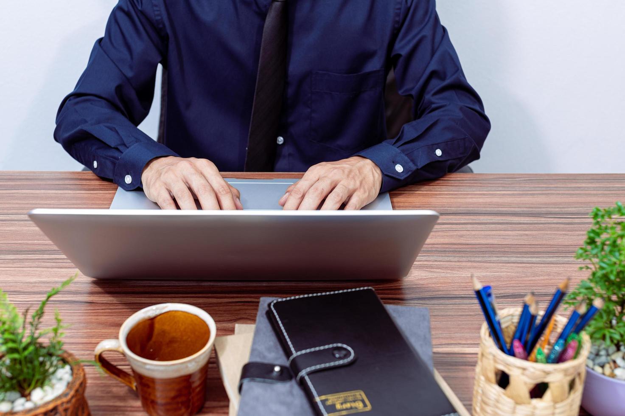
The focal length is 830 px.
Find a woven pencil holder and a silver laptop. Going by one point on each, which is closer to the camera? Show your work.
Woven pencil holder: pixel (526, 376), depth ≈ 62.8 cm
Silver laptop: pixel (237, 244), depth ≈ 76.2 cm
Compare the depths: 62.8 < 76.2
Closer: woven pencil holder
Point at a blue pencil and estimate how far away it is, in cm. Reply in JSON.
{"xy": [490, 316], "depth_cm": 64.3}
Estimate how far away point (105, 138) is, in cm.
106.9
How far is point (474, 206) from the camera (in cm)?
100.3
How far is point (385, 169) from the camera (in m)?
1.01
